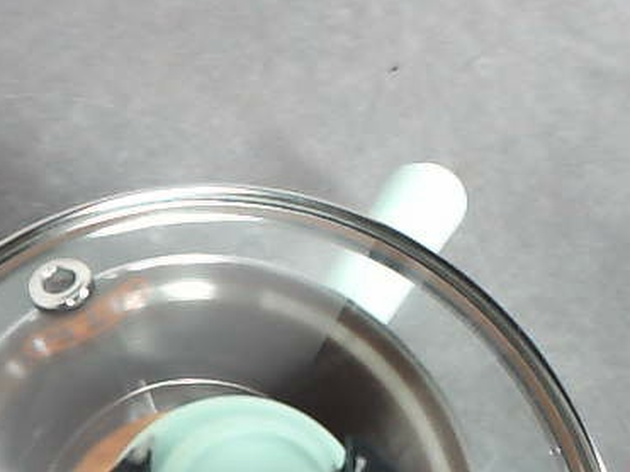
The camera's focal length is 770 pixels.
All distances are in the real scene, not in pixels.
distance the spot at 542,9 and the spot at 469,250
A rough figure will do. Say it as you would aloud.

Nineteen centimetres

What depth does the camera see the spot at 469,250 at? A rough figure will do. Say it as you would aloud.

Forty-three centimetres

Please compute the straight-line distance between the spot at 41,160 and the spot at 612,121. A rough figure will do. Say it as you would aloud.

Thirty-four centimetres

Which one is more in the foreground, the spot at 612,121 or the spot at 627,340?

The spot at 627,340

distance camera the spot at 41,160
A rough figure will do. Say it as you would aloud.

Forty centimetres

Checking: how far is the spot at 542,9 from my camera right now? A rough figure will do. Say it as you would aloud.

Fifty-three centimetres

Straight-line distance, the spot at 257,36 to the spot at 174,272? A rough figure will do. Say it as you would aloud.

Thirty-three centimetres

